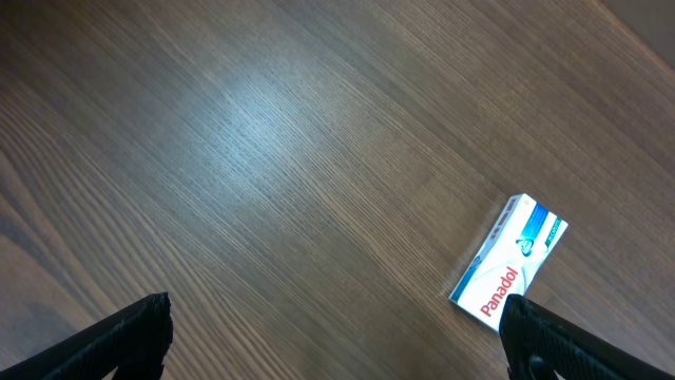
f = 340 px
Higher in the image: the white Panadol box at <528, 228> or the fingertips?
In the image, the white Panadol box at <528, 228> appears higher than the fingertips.
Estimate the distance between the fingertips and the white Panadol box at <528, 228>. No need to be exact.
Distance is 28 cm.
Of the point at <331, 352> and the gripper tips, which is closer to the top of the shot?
The gripper tips are closer to the top edge than the point at <331, 352>.
